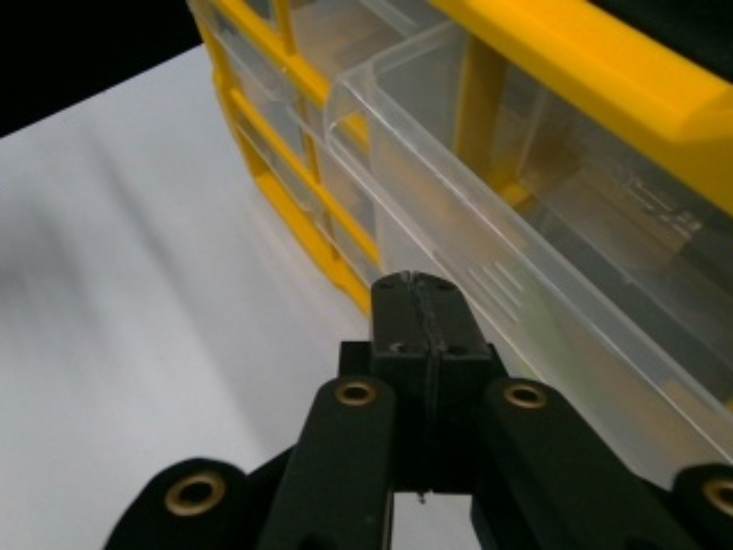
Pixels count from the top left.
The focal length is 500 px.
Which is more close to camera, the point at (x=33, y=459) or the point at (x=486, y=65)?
The point at (x=486, y=65).
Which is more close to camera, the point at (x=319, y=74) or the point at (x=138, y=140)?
The point at (x=319, y=74).
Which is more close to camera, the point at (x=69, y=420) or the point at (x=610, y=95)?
The point at (x=610, y=95).
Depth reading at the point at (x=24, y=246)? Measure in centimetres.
47.0 centimeters.
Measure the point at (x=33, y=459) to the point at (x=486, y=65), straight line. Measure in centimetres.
41.7 centimeters.
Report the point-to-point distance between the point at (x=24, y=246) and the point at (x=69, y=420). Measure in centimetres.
19.2 centimeters.
